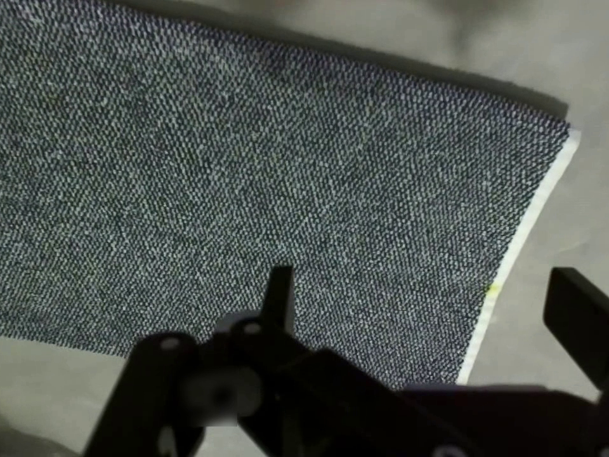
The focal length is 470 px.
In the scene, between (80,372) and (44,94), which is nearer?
(44,94)

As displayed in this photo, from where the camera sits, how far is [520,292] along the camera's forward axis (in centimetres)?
32.6

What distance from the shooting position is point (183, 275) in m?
0.321

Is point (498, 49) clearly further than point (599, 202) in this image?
No

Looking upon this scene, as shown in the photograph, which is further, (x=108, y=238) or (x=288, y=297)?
(x=108, y=238)

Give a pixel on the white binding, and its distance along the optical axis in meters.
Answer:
(510, 257), 0.296 meters

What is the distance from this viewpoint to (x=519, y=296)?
32.7cm

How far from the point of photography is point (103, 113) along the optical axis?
0.275m

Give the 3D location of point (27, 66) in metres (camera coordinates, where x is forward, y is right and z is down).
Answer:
(0.267, -0.151, -0.089)

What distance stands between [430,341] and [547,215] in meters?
0.119

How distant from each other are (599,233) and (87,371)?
0.401m

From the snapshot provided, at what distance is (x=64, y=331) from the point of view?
0.353 metres

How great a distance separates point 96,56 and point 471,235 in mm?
242

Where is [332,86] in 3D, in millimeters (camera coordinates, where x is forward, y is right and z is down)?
(254, 16, -78)

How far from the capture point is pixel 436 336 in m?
0.332

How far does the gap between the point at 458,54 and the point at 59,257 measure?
0.284 m

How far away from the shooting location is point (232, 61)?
0.836 ft

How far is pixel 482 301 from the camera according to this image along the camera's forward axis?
1.039ft
